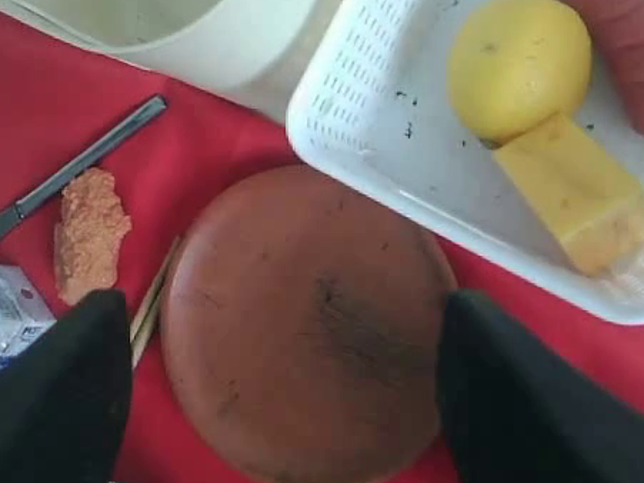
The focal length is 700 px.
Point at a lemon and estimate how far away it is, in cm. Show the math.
Location: (519, 66)
Edges: (491, 2), (543, 121)
Size in pixels = sqrt((543 - 491)^2 + (121 - 2)^2) = 130 px
Physical size: about 5.3 cm
Depth = focal length * physical size / size in pixels = 700 * 5.3 / 130 = 28.5 cm
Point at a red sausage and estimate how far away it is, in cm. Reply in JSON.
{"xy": [636, 43], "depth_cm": 28.8}
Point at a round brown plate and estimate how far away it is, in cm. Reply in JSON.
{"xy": [303, 302], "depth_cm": 34.0}
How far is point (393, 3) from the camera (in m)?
0.304
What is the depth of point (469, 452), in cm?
10.5
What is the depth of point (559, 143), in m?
0.270
